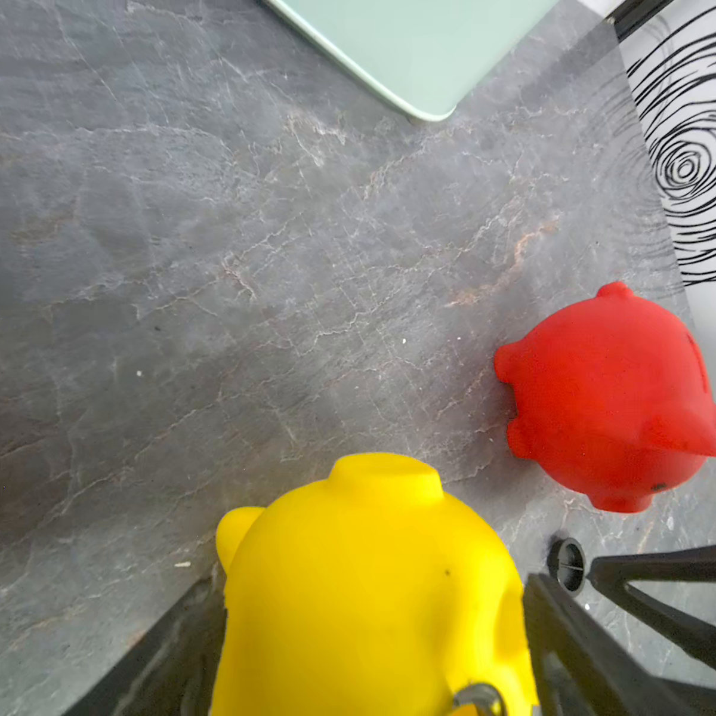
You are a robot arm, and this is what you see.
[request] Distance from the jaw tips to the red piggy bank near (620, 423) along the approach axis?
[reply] About 10.8 cm
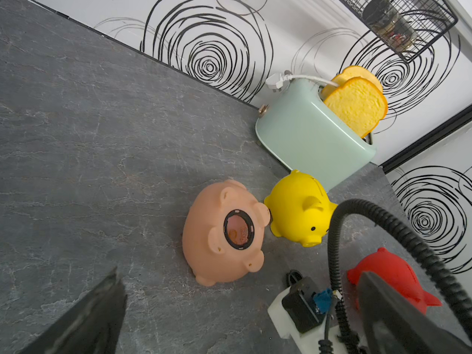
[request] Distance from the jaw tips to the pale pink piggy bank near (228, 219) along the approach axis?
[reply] About 16.7 cm
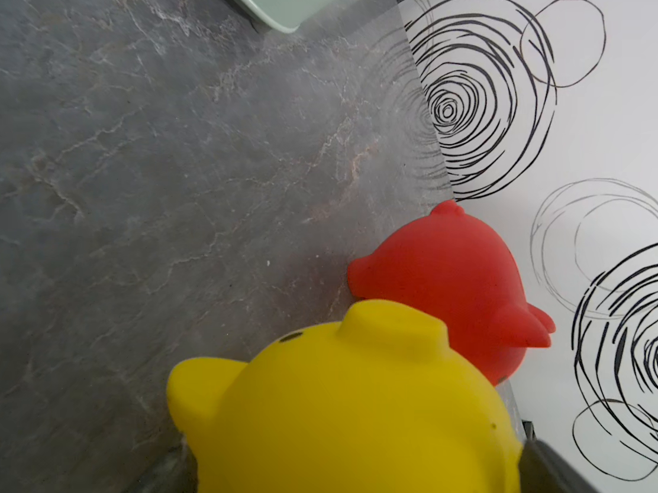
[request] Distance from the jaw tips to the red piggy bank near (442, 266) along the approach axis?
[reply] About 14.0 cm
